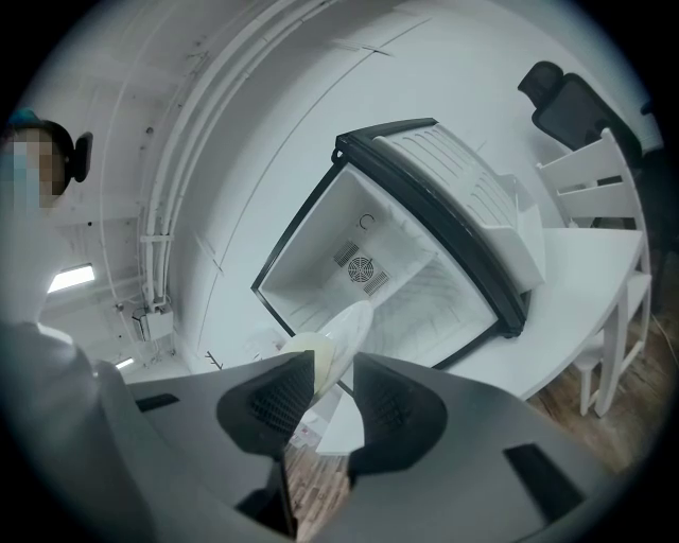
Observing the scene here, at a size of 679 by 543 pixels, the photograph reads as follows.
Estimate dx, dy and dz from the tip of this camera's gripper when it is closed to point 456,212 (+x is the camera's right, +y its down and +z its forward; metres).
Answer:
(0.181, -0.139, 0.086)

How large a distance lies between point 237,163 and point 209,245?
906mm

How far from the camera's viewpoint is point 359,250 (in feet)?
1.656

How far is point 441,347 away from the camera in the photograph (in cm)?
29.2

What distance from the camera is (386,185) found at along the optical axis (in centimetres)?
23.9

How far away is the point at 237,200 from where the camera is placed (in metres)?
1.237

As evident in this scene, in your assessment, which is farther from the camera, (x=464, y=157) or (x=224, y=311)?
(x=224, y=311)

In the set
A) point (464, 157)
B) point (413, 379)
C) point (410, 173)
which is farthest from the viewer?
point (464, 157)

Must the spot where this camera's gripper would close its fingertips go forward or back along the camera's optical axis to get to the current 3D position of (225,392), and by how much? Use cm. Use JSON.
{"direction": "back", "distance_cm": 6.1}

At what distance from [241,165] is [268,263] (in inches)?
54.70

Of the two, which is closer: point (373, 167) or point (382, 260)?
point (373, 167)

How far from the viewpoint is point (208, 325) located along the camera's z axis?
1.843 metres

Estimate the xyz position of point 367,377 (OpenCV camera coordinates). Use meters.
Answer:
(0.021, 0.068, 0.093)

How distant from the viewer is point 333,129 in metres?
0.877

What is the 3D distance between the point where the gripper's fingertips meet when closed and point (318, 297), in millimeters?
455

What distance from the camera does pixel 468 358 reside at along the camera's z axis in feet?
0.846

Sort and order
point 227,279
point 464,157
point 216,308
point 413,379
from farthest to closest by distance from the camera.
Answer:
1. point 216,308
2. point 227,279
3. point 464,157
4. point 413,379

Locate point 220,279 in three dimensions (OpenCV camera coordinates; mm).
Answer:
(-1251, 78, 1519)

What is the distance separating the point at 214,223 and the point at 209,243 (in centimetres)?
24.8

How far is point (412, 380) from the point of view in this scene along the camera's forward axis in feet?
0.200

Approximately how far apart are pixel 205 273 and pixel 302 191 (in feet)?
5.098

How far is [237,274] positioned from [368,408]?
163.1cm

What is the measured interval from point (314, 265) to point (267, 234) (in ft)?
2.699

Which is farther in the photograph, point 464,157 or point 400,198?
point 464,157

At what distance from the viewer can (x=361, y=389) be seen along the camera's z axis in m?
0.099

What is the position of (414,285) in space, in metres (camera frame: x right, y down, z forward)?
(0.240, 0.042, 0.463)

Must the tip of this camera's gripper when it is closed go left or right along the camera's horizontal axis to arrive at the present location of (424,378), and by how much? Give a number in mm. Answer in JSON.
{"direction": "right", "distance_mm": 48}
